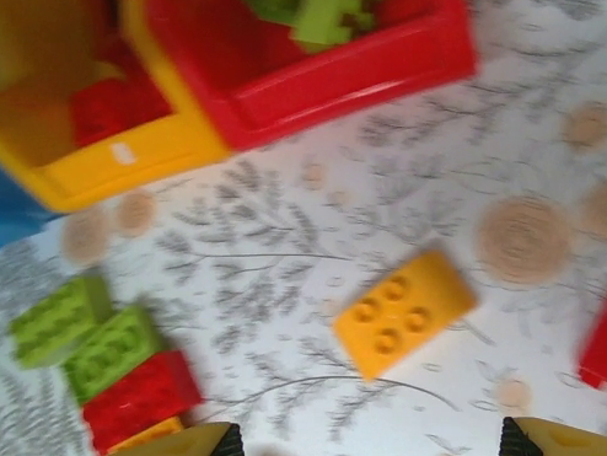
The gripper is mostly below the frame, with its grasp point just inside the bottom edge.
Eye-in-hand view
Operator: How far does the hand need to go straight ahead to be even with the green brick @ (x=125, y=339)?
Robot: Roughly 15.6cm.
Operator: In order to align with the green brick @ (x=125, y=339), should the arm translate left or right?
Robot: That's left.
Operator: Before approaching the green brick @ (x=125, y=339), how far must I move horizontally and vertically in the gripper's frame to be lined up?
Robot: It's 13.5cm left and 8.3cm down.
